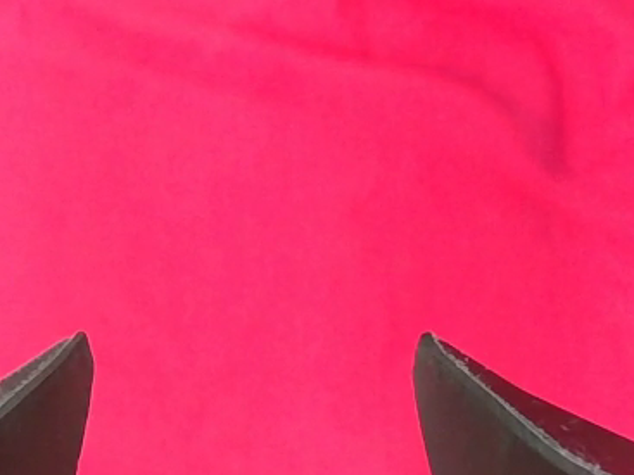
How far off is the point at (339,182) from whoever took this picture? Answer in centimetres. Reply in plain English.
The depth of the point at (339,182) is 34.7 cm.

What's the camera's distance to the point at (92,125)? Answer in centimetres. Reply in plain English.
In camera coordinates, the point at (92,125) has a depth of 39.9 cm.

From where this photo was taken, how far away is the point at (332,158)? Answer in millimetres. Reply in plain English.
Relative to the camera, the point at (332,158) sits at a depth of 349 mm.

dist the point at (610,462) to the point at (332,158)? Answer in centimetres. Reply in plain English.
The segment joining the point at (610,462) and the point at (332,158) has a length of 27.6 cm.

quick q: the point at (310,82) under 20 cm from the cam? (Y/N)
N

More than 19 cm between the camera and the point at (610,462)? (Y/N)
N

